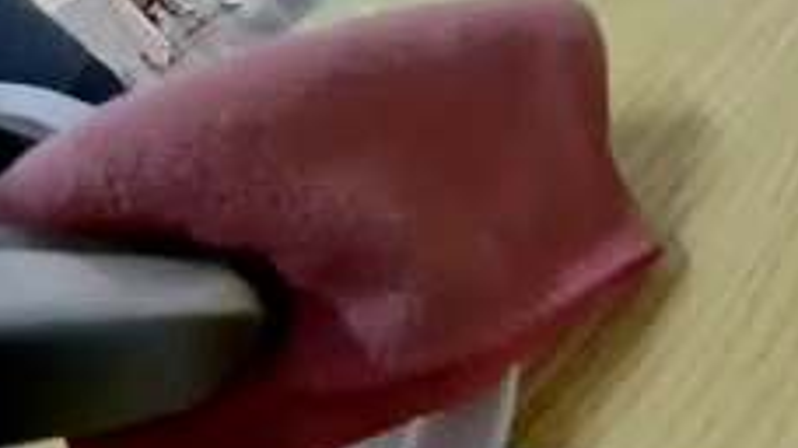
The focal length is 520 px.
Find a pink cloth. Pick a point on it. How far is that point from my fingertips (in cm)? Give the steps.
Where the fingertips would meet: pixel (417, 439), depth ≈ 10.7 cm
Pink cloth: pixel (418, 166), depth ≈ 10.3 cm
Ahead = object depth - fingertip depth = 10.3 - 10.7 = -0.4 cm
Right of the fingertips ≈ 0.1 cm
Down from the fingertips ≈ -5.8 cm
Straight-line distance = √(ahead² + right² + down²) = √((-0.4)² + 0.1² + (-5.8)²) = 5.8 cm
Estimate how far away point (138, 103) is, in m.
0.084
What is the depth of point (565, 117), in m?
0.118
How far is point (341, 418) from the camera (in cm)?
9.6
